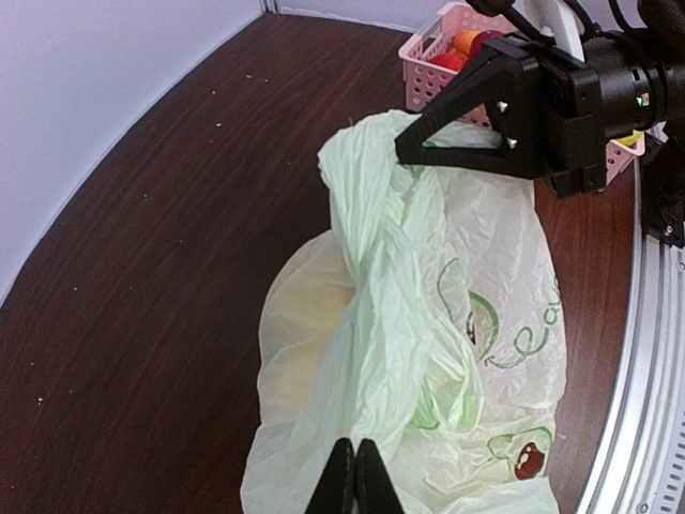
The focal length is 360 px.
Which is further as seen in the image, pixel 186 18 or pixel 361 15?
pixel 361 15

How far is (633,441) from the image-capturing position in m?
0.238

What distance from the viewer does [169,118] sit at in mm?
459

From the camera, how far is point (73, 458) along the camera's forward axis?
25.8cm

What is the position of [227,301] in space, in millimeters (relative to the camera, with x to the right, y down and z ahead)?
(-117, 32, 326)

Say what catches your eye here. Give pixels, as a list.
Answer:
- fruit (302, 322)
- knot (391, 258)

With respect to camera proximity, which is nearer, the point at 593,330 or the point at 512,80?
the point at 512,80

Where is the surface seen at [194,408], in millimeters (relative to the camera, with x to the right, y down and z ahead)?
(-139, 124, 283)

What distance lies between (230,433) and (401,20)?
703 mm

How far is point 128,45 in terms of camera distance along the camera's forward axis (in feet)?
1.338

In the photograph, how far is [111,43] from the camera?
1.243ft

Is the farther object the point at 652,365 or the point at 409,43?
the point at 409,43

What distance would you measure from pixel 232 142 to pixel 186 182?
7.7 cm

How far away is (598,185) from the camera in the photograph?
0.477ft

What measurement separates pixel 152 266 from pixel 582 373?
44.3 centimetres

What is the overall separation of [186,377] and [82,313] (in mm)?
165

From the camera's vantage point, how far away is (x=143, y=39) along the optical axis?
425 millimetres

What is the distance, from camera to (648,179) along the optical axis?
1.151 feet
